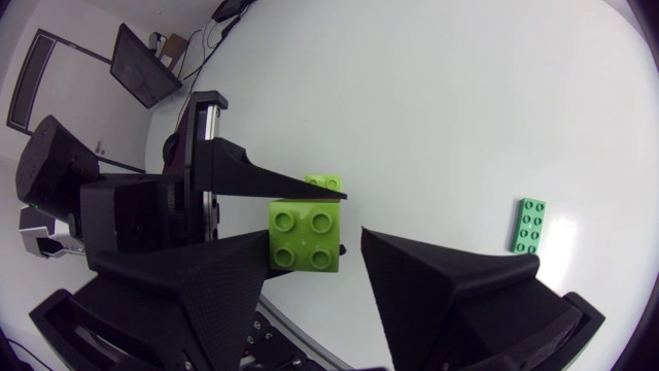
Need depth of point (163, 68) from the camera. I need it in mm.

655 millimetres from the camera.

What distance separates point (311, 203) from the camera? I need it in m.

Maybe 0.102 metres.

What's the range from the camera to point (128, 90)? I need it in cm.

The camera is 95.1 centimetres from point (128, 90).

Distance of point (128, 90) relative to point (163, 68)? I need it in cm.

approx 62.1 centimetres

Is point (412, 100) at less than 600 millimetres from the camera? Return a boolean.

true

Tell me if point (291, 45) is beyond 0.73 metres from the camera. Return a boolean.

false

